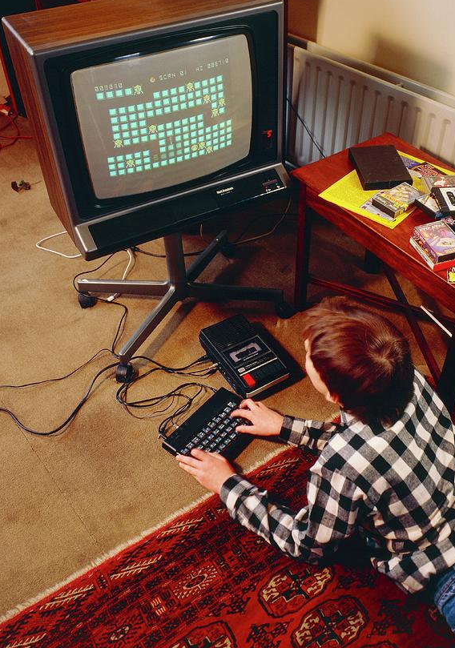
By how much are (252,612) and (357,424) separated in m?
0.55

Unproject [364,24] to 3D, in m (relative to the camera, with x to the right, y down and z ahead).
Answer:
(0.47, -1.03, 2.11)

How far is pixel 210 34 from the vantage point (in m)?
1.48

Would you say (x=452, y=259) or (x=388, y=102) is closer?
(x=452, y=259)

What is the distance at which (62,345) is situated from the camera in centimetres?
200

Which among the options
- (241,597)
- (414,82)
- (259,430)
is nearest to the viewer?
(241,597)

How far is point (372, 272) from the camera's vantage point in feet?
7.34

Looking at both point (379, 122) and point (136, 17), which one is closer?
point (136, 17)

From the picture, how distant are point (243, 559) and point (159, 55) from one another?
1217 mm

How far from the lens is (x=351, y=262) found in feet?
7.51

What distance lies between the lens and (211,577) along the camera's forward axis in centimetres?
144

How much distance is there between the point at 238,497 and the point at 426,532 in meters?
0.44

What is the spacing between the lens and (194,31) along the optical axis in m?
1.46

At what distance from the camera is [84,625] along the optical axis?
1.37 metres

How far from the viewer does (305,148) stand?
99.3 inches

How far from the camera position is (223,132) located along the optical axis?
1.65 metres

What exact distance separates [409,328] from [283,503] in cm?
79

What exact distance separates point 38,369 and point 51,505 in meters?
0.50

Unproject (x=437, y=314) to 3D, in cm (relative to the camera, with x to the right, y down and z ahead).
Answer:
(69, -3, 198)

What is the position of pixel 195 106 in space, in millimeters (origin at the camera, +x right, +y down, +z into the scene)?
(-81, -553, 1550)

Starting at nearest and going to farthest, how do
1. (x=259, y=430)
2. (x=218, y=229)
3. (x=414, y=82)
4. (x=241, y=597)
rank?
(x=241, y=597)
(x=259, y=430)
(x=414, y=82)
(x=218, y=229)

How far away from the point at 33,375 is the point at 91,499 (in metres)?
0.50

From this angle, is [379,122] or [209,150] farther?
[379,122]
